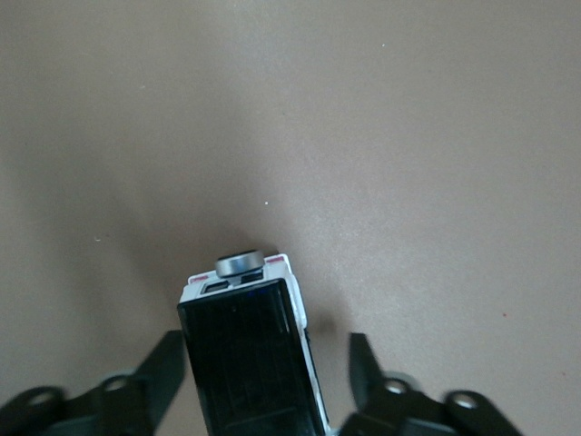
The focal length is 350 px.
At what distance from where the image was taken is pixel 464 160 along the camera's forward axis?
0.19 meters

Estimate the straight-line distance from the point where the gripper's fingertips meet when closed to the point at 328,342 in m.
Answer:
0.04

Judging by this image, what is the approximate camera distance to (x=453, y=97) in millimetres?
192

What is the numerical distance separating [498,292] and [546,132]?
9.3 cm

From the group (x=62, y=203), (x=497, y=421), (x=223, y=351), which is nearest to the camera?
(x=497, y=421)

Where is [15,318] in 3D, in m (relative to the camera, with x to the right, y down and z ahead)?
(-0.140, 0.050, 0.175)

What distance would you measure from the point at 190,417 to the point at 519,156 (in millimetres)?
225

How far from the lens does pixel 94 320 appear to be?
17.8 centimetres

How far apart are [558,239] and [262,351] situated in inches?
6.88

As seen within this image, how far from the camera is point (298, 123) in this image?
0.612ft

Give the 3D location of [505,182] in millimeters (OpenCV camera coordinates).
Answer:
(117, -21, 192)

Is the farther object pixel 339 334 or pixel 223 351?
pixel 339 334

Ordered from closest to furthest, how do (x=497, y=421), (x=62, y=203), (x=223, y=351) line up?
(x=497, y=421) < (x=223, y=351) < (x=62, y=203)

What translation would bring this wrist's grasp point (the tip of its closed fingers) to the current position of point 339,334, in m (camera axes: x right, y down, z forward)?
(0.036, 0.001, 0.020)

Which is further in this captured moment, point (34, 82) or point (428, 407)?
point (34, 82)

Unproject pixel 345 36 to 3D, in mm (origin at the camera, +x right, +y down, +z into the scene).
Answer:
(29, -99, 189)

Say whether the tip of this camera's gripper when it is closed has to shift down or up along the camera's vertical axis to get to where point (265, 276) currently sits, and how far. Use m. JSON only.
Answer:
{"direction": "up", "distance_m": 0.037}

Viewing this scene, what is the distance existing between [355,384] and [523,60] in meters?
0.20

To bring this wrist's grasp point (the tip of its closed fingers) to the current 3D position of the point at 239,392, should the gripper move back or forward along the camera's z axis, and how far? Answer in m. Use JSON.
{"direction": "back", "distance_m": 0.034}

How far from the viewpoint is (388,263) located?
187 millimetres

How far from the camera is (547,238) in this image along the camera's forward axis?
19.3 centimetres

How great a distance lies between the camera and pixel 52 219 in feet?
0.58

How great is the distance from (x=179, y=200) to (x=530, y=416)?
22.1 centimetres

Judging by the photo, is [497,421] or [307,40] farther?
[307,40]

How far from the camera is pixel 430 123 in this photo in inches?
7.51

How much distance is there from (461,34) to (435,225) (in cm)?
10.7

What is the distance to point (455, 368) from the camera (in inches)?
7.37
